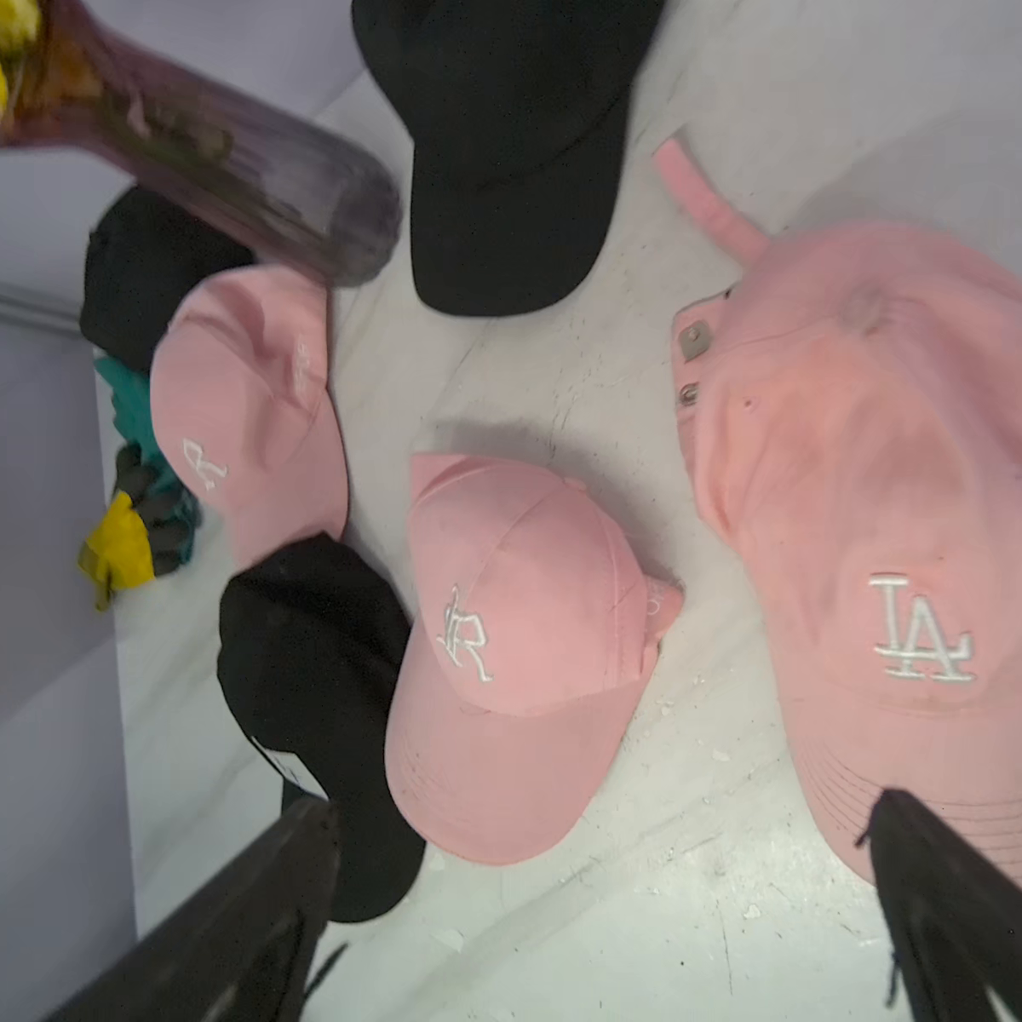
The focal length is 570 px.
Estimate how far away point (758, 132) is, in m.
0.312
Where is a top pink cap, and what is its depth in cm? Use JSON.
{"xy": [245, 423], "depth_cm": 45.1}
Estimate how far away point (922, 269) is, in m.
0.210
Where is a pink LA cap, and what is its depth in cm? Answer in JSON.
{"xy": [530, 662], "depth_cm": 29.4}
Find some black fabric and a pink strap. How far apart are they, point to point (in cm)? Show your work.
Black fabric: at (313, 622), depth ~ 40.2 cm
Pink strap: at (688, 186), depth ~ 33.1 cm
Offset across the image ~ 35.4 cm
Depth offset = 40.2 - 33.1 = 7.1 cm
Straight-line distance = sqrt(offset across the image**2 + depth offset**2) = sqrt(35.4**2 + 7.1**2) = 36.1 cm
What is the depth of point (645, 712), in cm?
33.6
